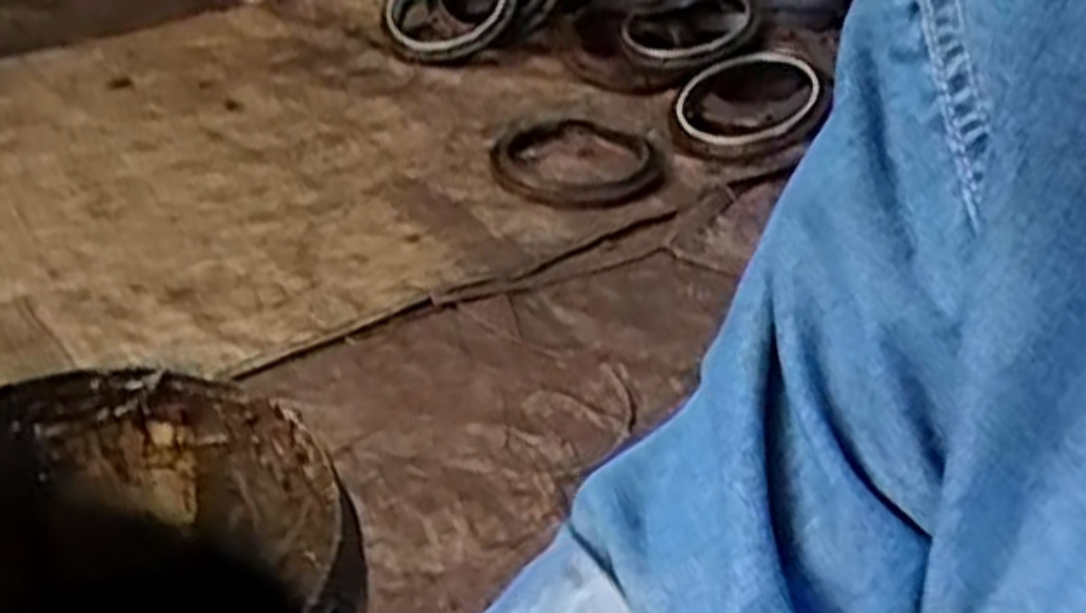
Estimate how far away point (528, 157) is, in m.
1.455
